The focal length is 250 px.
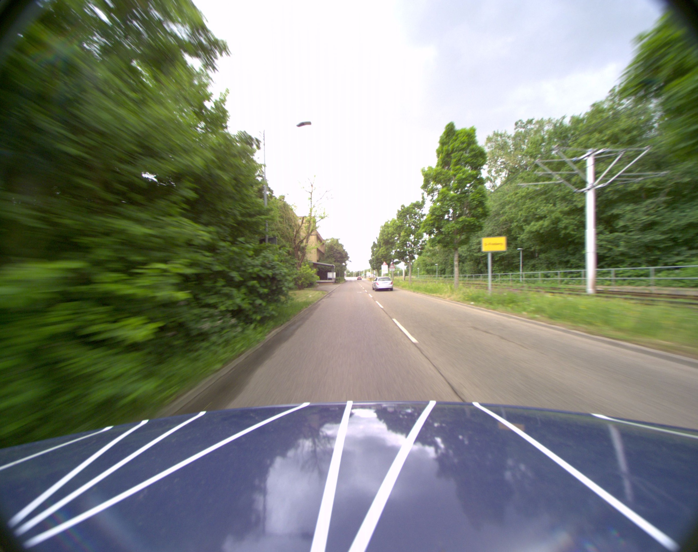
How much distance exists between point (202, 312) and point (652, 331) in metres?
9.25

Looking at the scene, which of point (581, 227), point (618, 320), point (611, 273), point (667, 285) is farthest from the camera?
point (581, 227)

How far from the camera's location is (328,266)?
185 feet

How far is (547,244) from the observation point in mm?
24366

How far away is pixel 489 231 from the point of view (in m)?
32.2

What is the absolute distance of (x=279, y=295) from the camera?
25.5 feet

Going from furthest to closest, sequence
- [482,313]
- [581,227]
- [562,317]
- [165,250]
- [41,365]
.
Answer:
[581,227] → [482,313] → [562,317] → [165,250] → [41,365]

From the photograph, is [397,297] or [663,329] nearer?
[663,329]

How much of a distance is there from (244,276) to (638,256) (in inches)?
987

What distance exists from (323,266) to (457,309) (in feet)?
152

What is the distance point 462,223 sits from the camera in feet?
46.9

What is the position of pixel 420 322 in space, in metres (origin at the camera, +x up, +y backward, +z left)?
(-1.48, -8.33, -2.37)

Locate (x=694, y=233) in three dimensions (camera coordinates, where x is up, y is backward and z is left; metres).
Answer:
(2.74, -14.72, -20.65)

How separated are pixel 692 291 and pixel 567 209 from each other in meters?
9.14

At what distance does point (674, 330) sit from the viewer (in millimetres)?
4885

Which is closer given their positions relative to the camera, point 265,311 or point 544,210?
point 265,311

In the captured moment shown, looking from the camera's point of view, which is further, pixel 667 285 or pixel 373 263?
pixel 373 263

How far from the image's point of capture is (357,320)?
9095mm

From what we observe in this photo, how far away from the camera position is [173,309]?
8.70 ft

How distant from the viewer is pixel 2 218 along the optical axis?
2.47m

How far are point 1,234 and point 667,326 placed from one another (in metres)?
10.1

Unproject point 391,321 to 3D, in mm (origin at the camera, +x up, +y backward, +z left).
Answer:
(-1516, -8743, -1466)

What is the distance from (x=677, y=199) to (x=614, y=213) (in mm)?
3319
